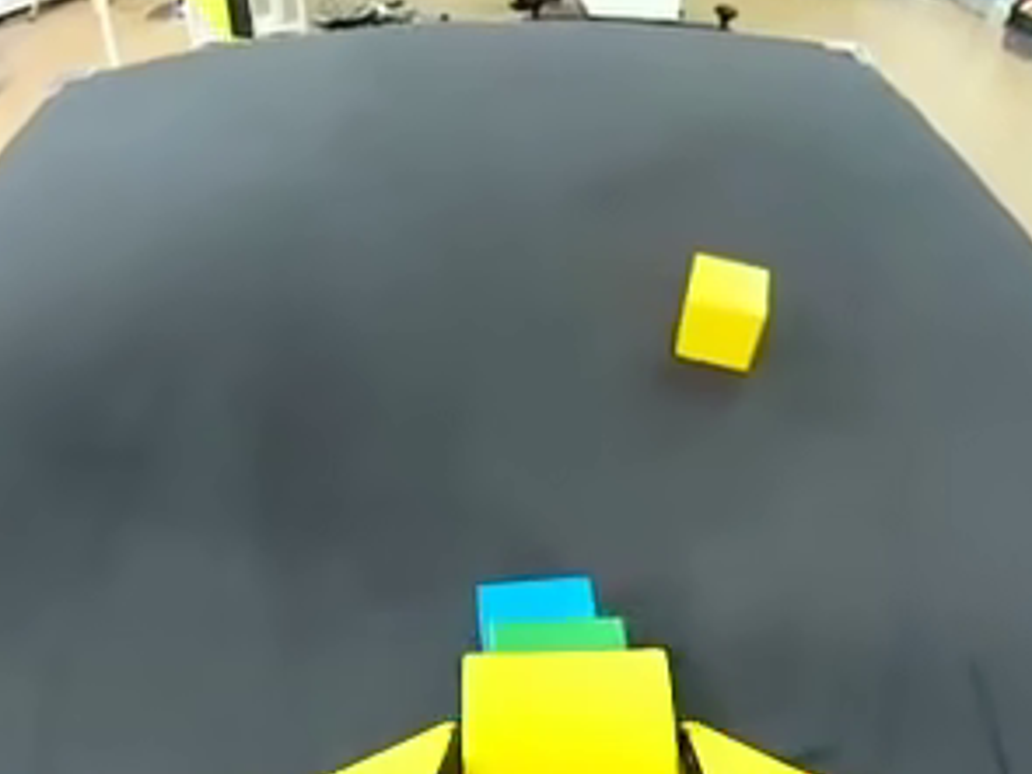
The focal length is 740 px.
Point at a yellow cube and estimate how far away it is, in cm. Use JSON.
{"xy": [725, 299], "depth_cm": 27.0}
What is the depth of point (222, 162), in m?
0.354
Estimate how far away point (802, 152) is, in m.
0.411
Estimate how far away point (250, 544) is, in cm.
22.3
